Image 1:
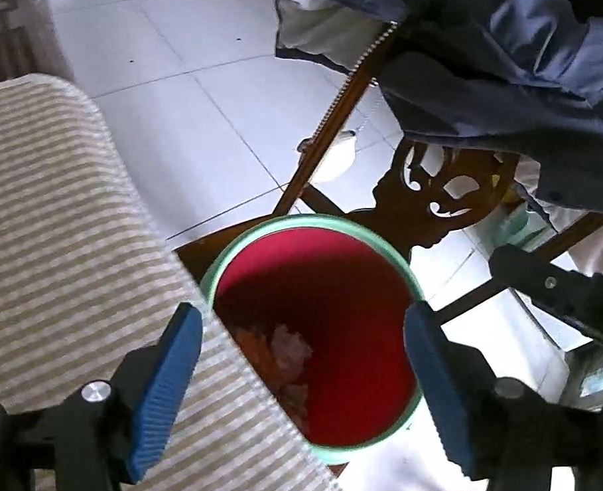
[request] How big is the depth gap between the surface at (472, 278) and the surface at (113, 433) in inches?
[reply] 55 inches.
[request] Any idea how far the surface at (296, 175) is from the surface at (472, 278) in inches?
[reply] 42 inches.
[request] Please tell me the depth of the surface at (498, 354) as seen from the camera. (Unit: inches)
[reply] 53 inches.
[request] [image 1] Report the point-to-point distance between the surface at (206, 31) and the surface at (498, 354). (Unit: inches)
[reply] 70 inches.
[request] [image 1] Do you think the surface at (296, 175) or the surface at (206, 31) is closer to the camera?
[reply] The surface at (296, 175).
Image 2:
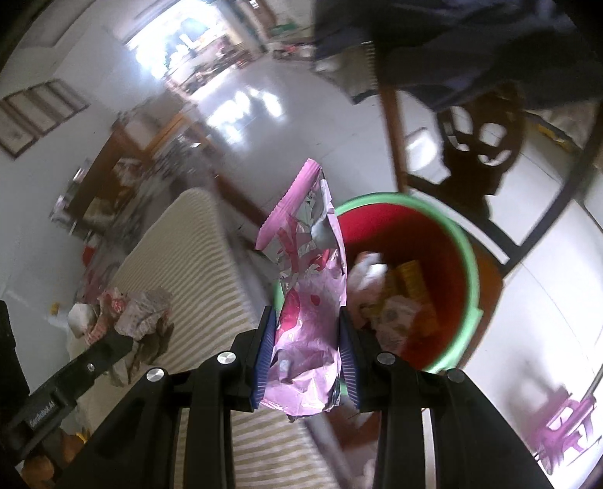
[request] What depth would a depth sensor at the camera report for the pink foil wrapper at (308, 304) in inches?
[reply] 4 inches.
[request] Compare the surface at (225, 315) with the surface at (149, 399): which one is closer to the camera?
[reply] The surface at (149, 399).
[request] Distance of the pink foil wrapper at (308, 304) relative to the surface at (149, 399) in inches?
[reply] 3 inches.
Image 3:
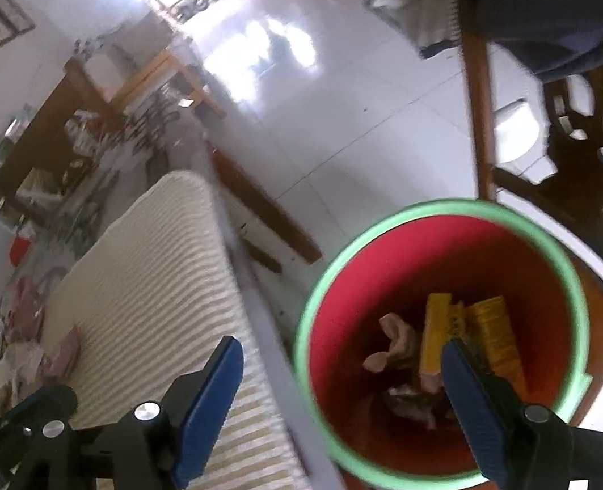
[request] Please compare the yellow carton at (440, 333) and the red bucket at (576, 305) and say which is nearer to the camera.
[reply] The red bucket.
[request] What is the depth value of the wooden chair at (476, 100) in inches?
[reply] 16 inches.
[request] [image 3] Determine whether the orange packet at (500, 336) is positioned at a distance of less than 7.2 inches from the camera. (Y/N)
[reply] N.
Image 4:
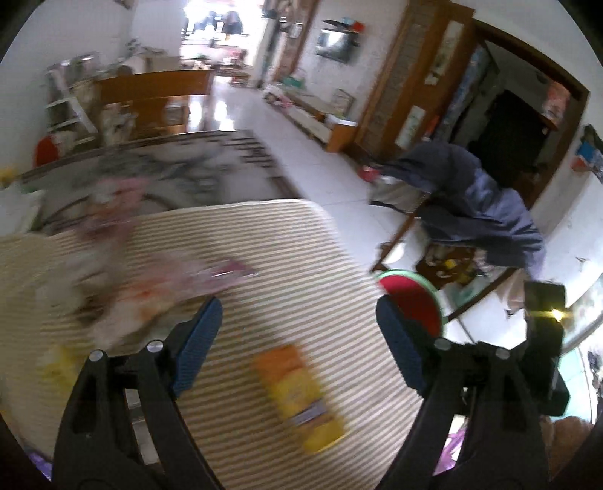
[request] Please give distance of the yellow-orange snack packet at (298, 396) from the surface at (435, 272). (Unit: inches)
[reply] 25 inches.
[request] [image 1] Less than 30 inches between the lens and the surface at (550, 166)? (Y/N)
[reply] Y.
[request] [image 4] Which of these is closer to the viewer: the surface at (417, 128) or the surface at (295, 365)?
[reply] The surface at (295, 365).
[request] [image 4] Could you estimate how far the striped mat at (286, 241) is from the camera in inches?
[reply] 16 inches.
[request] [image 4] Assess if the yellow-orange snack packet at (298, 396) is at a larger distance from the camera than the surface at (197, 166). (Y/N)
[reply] N.
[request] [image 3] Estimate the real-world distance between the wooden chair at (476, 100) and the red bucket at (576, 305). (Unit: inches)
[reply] 12 inches.
